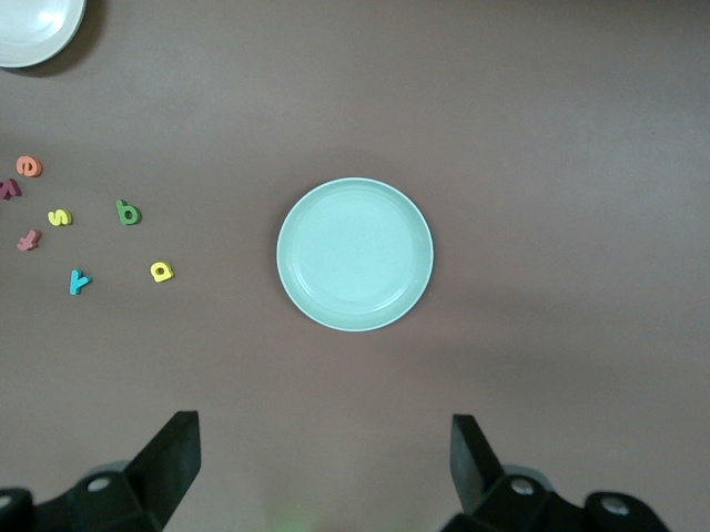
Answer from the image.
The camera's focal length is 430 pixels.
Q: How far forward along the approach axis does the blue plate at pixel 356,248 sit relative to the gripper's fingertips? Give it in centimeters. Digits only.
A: 41
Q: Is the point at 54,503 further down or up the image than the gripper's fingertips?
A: down
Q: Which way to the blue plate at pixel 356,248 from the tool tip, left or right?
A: right
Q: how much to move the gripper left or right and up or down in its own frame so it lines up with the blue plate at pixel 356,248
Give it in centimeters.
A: 1 right, 4 up
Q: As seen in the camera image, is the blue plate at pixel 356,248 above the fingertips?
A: yes
